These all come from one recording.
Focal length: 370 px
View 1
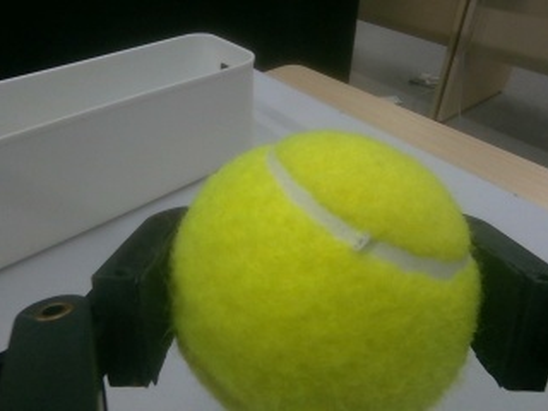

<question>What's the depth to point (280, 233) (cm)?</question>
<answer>6.2 cm</answer>
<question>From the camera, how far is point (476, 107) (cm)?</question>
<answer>185.0 cm</answer>
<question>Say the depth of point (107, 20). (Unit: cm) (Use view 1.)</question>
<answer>94.5 cm</answer>
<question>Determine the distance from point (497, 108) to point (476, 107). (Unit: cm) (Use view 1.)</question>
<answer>9.7 cm</answer>
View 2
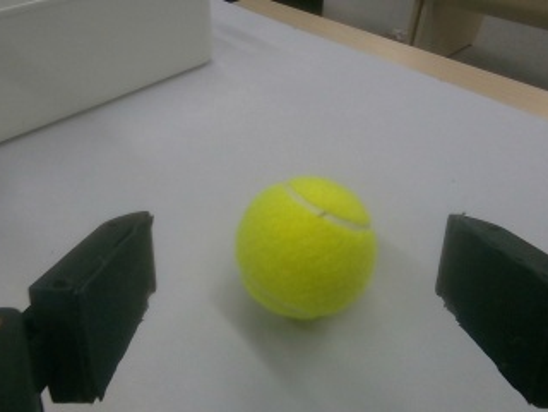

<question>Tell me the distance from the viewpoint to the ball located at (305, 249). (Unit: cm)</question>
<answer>15.4 cm</answer>
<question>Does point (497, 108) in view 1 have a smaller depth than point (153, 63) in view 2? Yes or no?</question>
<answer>no</answer>
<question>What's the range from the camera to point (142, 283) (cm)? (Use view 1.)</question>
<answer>6.6 cm</answer>
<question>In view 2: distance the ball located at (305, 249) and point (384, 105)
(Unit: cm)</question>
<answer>23.6 cm</answer>
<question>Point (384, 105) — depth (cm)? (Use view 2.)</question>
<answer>34.4 cm</answer>
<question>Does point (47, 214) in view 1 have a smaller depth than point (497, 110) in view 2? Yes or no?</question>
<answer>yes</answer>
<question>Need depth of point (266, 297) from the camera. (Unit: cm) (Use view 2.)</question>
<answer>16.9 cm</answer>
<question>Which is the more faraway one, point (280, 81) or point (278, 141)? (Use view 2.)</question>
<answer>point (280, 81)</answer>
